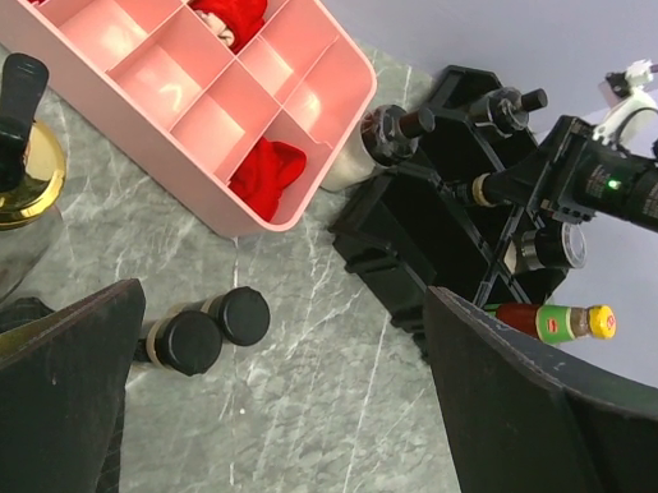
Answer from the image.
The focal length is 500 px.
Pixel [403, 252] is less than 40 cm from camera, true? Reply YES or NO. NO
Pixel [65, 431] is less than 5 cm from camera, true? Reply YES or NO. NO
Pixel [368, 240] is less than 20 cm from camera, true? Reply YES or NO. NO
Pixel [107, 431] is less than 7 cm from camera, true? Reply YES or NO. NO
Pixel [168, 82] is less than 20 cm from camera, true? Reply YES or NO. NO
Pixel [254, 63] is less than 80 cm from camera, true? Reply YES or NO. YES
